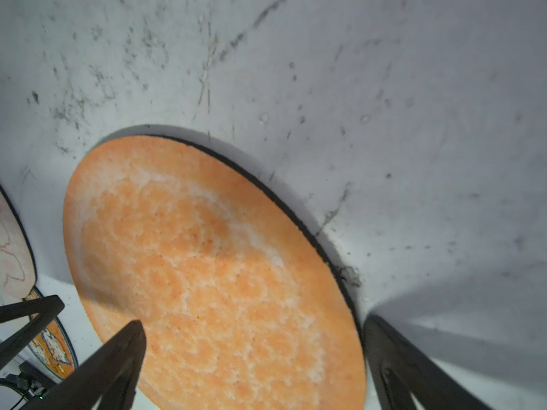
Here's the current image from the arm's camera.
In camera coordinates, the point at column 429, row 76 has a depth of 2.7 in.
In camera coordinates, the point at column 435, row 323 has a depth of 3.6 in.
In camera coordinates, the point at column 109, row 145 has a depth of 4.4 in.
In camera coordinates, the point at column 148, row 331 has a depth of 6.1 in.
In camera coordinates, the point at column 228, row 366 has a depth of 5.2 in.
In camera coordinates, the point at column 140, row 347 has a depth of 3.6 in.
